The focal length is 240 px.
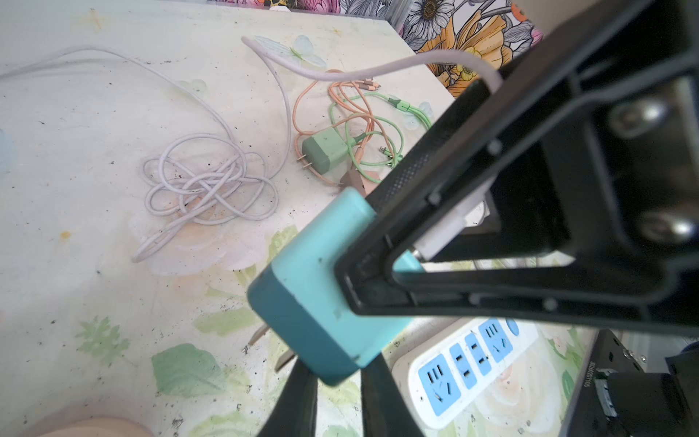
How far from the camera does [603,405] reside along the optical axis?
0.949 ft

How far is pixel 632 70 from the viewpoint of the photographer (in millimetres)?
41

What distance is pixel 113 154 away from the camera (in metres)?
0.232

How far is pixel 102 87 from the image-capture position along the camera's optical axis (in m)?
0.259

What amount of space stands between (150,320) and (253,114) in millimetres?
237

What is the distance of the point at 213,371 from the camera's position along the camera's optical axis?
0.185 meters

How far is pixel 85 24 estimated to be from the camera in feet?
0.946

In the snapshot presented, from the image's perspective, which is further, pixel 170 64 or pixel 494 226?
pixel 170 64

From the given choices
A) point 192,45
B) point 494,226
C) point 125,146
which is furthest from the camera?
point 192,45

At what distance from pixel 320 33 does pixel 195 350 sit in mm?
516

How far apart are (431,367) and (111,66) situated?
1.456 ft

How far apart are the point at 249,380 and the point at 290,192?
17.1 cm

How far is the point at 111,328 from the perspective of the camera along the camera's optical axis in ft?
0.576

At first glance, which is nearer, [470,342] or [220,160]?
[470,342]

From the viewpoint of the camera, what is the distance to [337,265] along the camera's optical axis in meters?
0.064

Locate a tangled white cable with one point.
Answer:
[204, 185]

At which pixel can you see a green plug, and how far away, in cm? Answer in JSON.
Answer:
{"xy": [322, 153], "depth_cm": 29.1}

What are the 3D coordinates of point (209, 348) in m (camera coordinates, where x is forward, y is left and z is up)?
(0.191, 0.103, -0.099)

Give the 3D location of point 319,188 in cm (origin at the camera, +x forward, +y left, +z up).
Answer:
(30.1, 2.8, 2.6)
